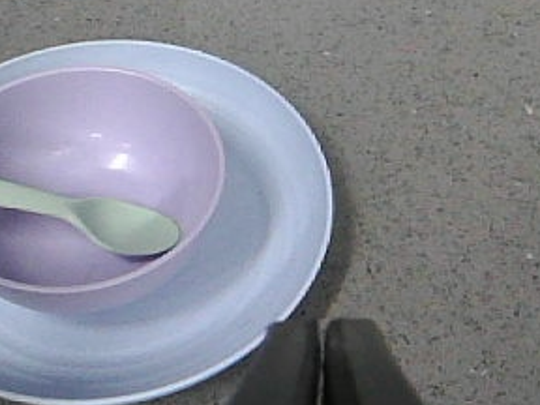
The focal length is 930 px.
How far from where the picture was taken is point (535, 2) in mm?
606

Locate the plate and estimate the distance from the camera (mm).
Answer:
[272,207], 478 mm

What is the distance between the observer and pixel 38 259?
44.8cm

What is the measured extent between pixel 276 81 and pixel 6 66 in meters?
0.151

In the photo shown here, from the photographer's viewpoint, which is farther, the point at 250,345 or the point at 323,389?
the point at 250,345

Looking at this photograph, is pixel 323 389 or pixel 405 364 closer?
pixel 323 389

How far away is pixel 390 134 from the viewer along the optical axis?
52.6cm

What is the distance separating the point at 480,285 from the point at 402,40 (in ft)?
0.609

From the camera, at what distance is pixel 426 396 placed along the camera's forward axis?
0.423 metres

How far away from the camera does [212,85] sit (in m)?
0.514

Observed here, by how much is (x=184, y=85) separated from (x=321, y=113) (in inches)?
3.15

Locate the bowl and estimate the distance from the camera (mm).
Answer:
(74,158), 481 mm

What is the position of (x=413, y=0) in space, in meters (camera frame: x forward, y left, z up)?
(0.603, -0.094, 0.133)

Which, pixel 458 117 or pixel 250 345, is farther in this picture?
pixel 458 117

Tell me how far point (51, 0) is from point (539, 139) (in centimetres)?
31.0

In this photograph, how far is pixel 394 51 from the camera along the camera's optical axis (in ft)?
1.873

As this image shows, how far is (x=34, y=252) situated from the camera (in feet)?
1.481

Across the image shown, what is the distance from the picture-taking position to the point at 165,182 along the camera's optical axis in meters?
0.471

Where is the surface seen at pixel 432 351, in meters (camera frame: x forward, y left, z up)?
(0.437, -0.076, -0.070)
